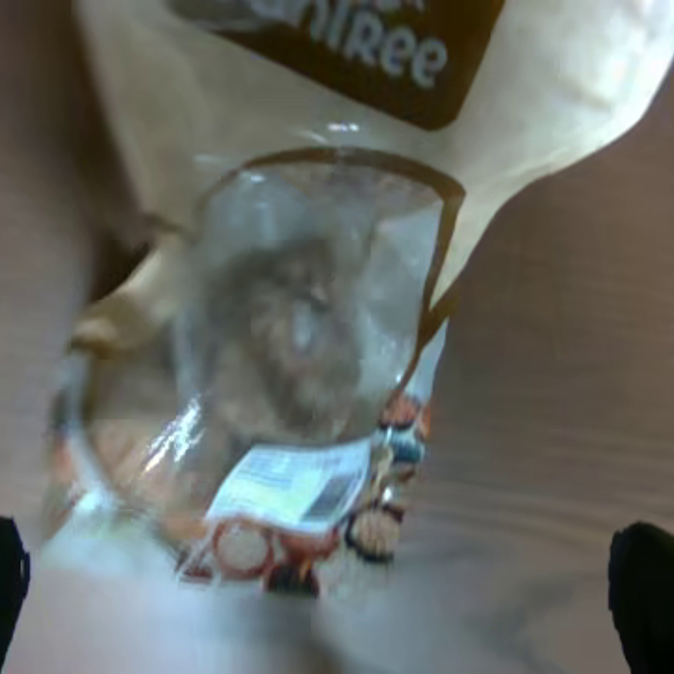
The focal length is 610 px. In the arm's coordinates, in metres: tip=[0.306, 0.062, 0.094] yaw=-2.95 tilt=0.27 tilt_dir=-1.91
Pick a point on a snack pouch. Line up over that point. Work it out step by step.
Snack pouch: pixel (307, 337)
Spot straight below the gripper: (274, 405)
Gap right in the image ≈ 0.010 m
Gap up in the image ≈ 0.016 m
Image right, in the arm's axes = (cos(yaw), sin(yaw)) = (cos(-2.95), sin(-2.95)) = (-0.982, -0.190)
Image up, in the arm's axes = (-sin(yaw), cos(yaw)) = (0.190, -0.982)
Move = gap right × image right + gap up × image up = 0.010 × (-0.982, -0.190) + 0.016 × (0.190, -0.982) = (-0.007, -0.018) m
Target = tip + move = (0.306, 0.062) + (-0.007, -0.018) = (0.299, 0.044) m
Distance to move = √((-0.007)² + (-0.018)²) = 0.019 m
Lined up already (within 0.02 m)? 0.019 < 0.02, so yes
